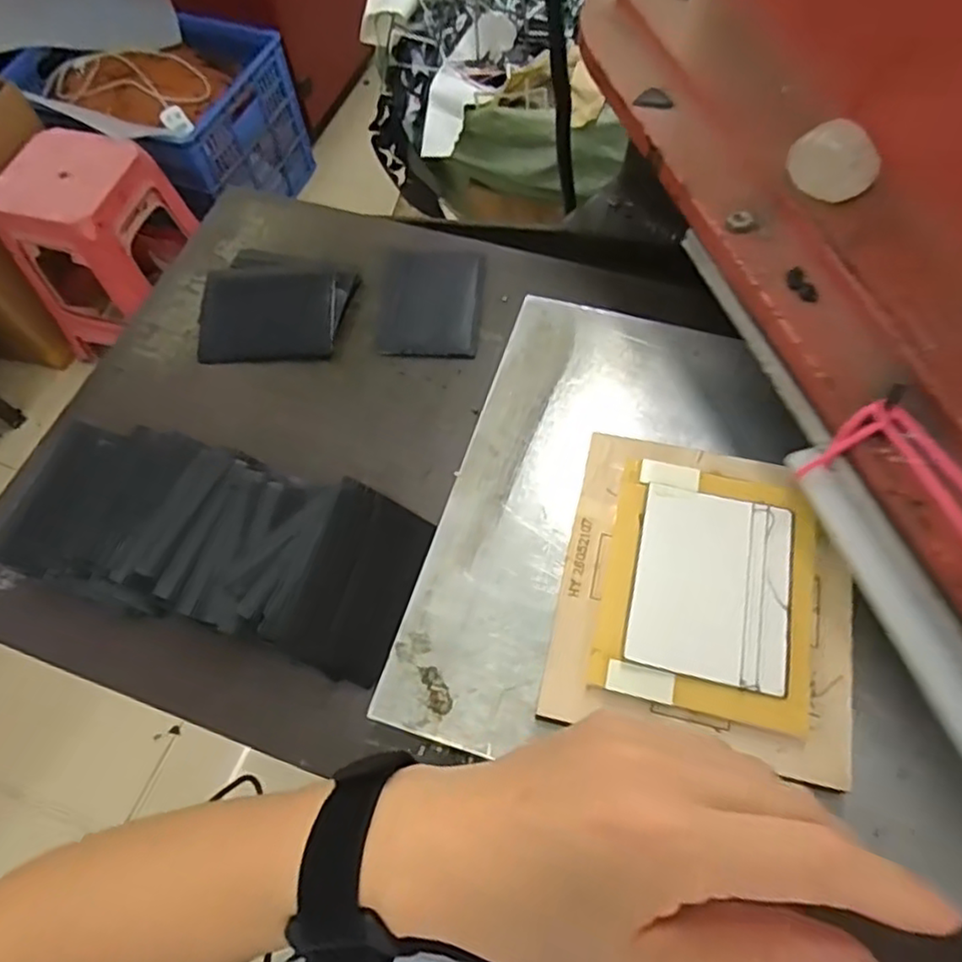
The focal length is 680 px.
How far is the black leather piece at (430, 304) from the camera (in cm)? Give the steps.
Edges: (378, 306), (481, 306)
True size ≈ 8.2 cm
Apparent size = 481 - 378 = 103 px
Depth = focal length · true size / apparent size = 680 · 8.2 / 103 = 54.1 cm
